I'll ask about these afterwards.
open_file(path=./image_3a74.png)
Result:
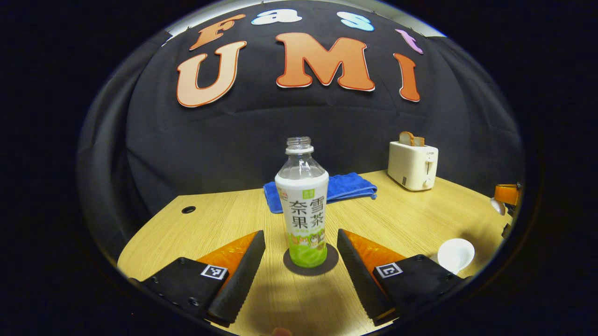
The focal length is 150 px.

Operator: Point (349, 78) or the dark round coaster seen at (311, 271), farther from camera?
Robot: point (349, 78)
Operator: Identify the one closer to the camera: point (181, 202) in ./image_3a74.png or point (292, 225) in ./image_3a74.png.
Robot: point (292, 225) in ./image_3a74.png
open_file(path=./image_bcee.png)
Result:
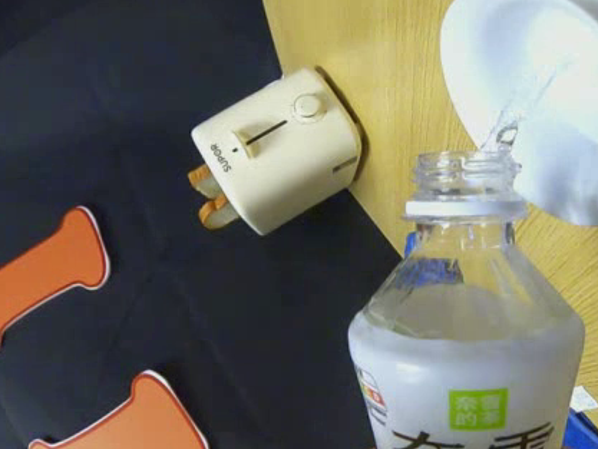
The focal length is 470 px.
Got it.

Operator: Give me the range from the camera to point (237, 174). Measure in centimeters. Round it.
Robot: 47
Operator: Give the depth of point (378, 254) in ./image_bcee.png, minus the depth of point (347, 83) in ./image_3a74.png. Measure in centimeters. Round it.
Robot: 19
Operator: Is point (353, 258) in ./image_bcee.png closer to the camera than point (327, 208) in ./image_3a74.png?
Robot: Nope
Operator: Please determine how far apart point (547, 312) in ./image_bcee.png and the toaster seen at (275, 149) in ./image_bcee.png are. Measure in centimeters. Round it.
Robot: 41
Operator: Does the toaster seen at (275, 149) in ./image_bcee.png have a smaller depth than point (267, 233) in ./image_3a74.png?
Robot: Nope
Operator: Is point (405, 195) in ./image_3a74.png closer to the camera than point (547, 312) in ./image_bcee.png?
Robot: Nope
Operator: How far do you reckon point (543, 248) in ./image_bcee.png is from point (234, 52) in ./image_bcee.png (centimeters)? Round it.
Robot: 61
